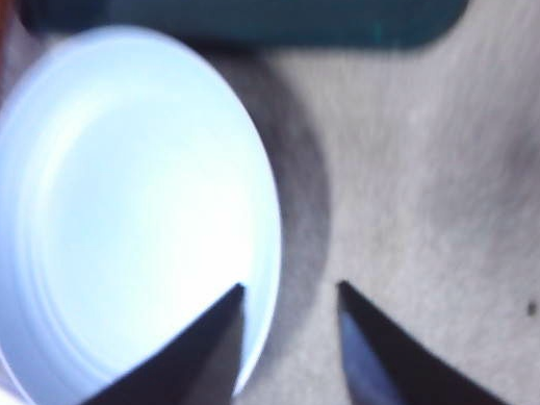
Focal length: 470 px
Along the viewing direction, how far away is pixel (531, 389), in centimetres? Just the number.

15.9

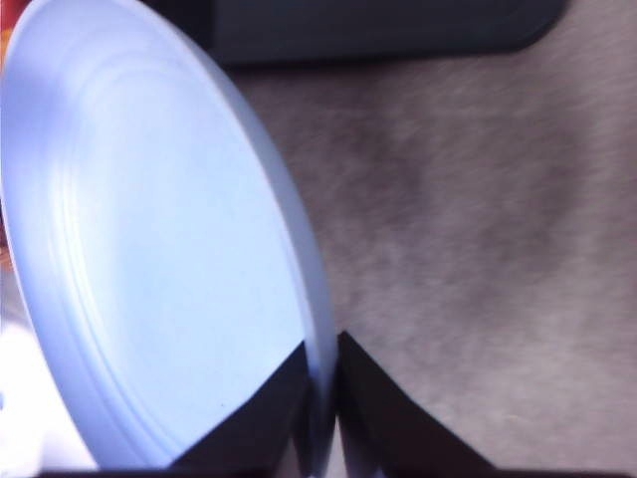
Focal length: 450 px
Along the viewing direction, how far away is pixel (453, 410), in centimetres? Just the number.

19.7

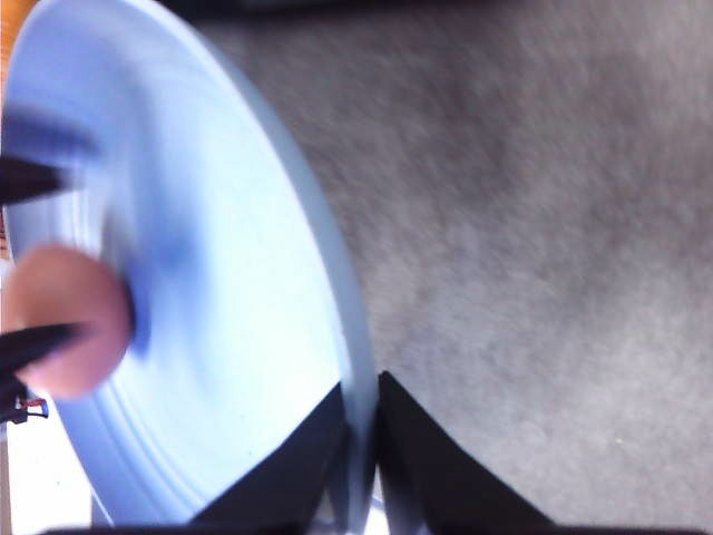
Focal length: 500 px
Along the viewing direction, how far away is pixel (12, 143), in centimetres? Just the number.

18.9

